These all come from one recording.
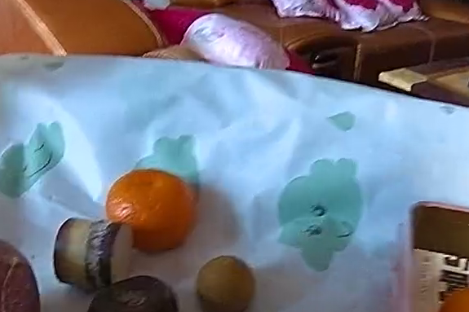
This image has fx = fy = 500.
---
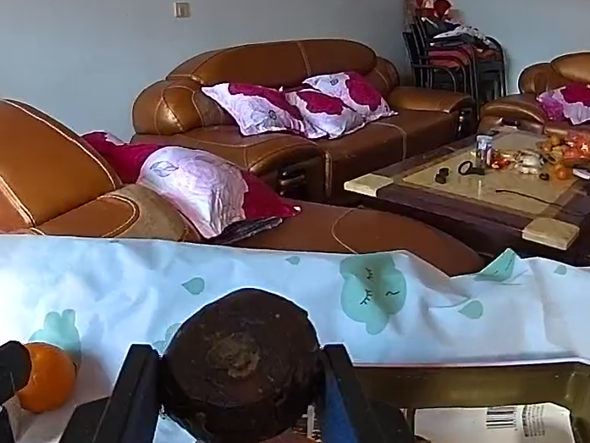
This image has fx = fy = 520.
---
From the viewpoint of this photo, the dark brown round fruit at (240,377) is 10.9 centimeters away.
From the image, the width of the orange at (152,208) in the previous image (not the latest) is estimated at 4.8 centimeters.
